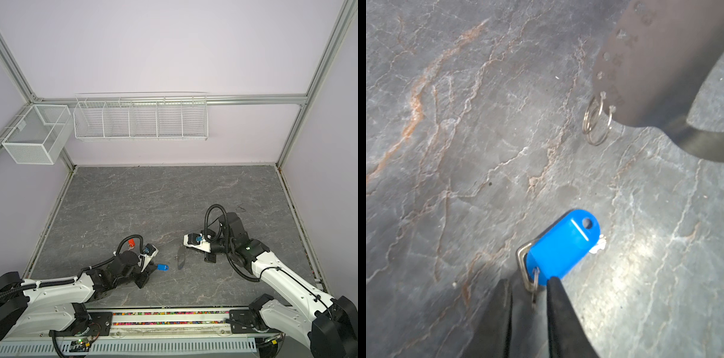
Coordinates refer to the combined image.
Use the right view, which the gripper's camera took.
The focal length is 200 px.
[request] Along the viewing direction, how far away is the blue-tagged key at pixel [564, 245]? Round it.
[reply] The depth of the blue-tagged key at pixel [564, 245] is 11cm.
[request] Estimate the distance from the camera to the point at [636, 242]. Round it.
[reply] From the viewpoint of this photo, the point at [636, 242] is 13cm away.
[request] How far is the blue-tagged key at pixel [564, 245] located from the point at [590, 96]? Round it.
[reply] In the real scene, the blue-tagged key at pixel [564, 245] and the point at [590, 96] are separated by 10cm, point to point.
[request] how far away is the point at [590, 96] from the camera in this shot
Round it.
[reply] The range from the camera to the point at [590, 96] is 16cm.
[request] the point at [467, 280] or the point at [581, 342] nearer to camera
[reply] Out of the point at [467, 280] and the point at [581, 342], closest to the camera is the point at [581, 342].
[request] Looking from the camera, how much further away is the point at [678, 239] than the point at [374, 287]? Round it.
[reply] Along the depth axis, the point at [678, 239] lies beyond the point at [374, 287] by 3cm.
